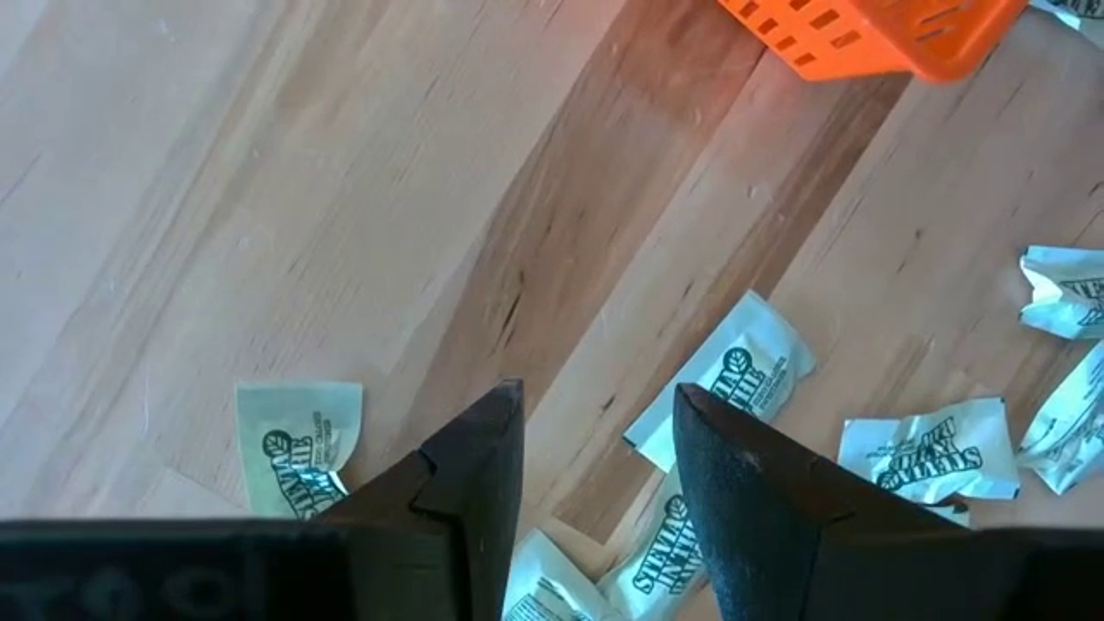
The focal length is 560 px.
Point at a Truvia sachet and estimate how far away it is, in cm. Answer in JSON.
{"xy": [1063, 269], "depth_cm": 18.1}
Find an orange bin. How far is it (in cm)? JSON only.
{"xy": [837, 37], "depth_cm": 13.2}
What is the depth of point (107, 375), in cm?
16.7
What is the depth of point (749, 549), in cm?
7.4
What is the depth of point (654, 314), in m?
0.18
